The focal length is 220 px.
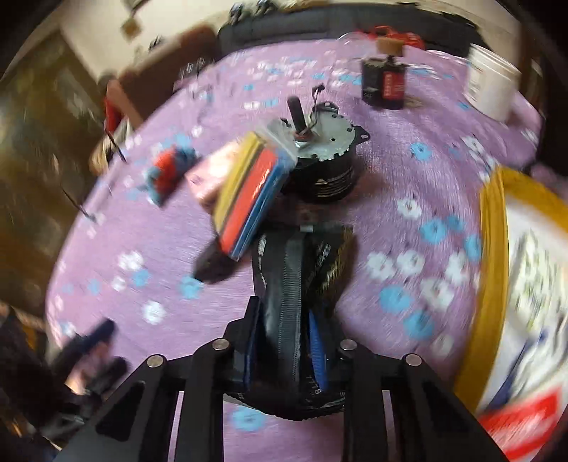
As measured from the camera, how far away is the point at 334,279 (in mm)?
136

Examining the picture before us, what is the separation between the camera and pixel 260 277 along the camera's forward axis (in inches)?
4.81

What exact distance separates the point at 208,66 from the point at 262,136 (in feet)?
5.386

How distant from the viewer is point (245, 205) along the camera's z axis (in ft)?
0.459

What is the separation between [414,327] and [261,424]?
123 mm

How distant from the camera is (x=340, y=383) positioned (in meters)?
0.064

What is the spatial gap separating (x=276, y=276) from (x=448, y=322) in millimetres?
123

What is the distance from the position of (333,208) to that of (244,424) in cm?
17.9

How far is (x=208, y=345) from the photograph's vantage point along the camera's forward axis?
75 mm

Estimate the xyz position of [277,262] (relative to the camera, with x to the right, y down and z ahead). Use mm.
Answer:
(-2, 9, 118)

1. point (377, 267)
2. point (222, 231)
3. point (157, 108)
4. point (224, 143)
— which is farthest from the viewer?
point (157, 108)

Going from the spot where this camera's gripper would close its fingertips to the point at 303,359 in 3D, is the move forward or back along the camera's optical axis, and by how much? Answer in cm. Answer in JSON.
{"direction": "back", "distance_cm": 4.0}

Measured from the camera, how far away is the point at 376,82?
0.177m

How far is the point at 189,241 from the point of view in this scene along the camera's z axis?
0.641 ft

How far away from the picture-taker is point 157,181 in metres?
0.215

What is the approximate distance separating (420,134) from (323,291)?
0.652ft

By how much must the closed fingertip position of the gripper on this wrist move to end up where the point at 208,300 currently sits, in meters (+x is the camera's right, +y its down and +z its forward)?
(-0.058, 0.008, 0.035)

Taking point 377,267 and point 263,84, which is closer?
point 377,267

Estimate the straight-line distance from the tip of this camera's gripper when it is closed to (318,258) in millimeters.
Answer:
36

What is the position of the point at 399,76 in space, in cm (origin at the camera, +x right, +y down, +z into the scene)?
(13.3, -18.9, 16.1)

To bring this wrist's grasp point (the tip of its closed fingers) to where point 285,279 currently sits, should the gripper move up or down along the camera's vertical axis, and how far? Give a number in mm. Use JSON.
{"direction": "up", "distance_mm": 19}

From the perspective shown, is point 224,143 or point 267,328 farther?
point 224,143

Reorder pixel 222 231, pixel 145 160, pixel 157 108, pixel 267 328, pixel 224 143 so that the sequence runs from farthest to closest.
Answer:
pixel 157 108
pixel 145 160
pixel 224 143
pixel 222 231
pixel 267 328

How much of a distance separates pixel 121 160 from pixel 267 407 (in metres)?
0.465

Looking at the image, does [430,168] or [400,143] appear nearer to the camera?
[430,168]

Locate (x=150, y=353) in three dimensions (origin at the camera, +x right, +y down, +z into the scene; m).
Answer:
(-0.118, 0.098, 0.156)

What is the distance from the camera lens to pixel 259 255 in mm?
131
